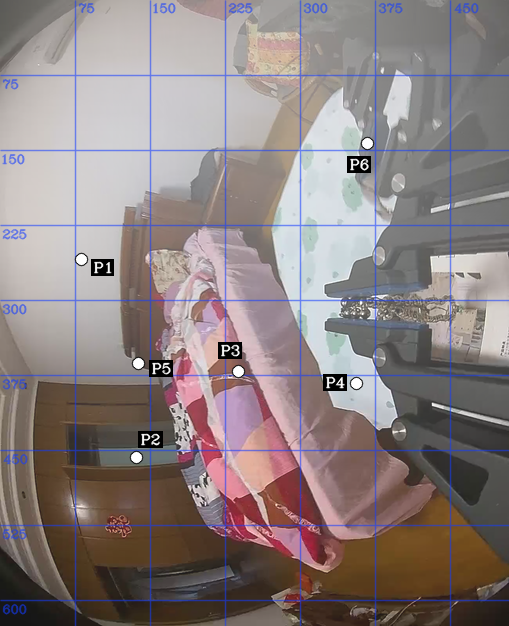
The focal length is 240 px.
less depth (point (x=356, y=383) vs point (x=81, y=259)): Point (x=356, y=383).
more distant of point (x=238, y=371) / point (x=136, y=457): Point (x=136, y=457).
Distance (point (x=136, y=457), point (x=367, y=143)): 410.6 cm.
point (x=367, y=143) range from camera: 12.7 cm.
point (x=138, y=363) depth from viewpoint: 255.2 cm.
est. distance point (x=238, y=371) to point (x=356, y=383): 66.0 cm.
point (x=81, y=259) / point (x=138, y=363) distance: 143.2 cm.
